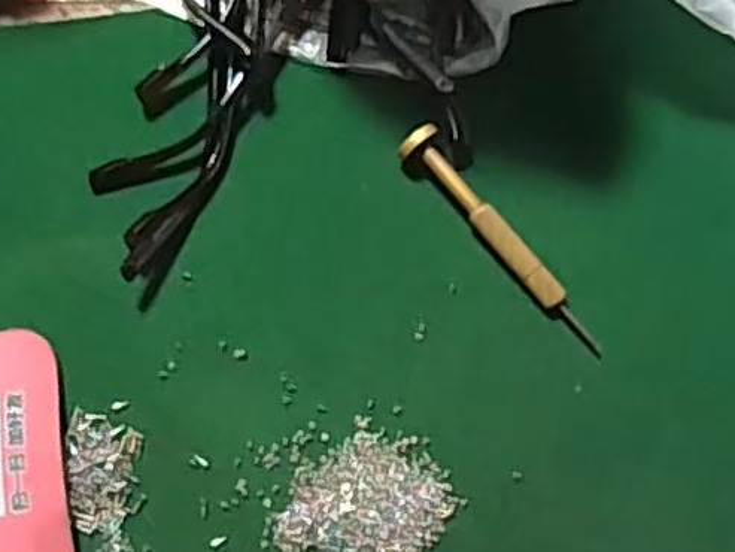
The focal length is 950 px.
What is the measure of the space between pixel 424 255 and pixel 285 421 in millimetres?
73

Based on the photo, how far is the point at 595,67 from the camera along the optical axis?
1.105 feet

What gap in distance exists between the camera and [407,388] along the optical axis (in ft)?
1.035

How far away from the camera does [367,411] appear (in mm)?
313

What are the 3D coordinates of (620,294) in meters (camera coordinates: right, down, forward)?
(0.086, 0.006, 0.322)

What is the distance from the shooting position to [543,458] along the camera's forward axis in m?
0.311

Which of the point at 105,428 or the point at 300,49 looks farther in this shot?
the point at 300,49

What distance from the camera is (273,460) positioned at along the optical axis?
1.011 feet

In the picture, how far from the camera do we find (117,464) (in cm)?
30.6

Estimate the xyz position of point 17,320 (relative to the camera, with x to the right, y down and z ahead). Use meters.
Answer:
(-0.118, 0.015, 0.316)

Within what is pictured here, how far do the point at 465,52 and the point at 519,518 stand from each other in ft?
0.535

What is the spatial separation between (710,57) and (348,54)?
13.0cm

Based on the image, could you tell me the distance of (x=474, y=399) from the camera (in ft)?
1.033

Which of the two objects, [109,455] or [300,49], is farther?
[300,49]

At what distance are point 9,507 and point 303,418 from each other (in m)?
0.096

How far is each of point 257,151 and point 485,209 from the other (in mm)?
82

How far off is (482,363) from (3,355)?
0.159 meters

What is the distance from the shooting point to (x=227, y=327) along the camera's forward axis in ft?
1.043

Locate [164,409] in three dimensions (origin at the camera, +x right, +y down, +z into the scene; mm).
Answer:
(-67, 44, 311)

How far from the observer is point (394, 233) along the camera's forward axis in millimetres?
328
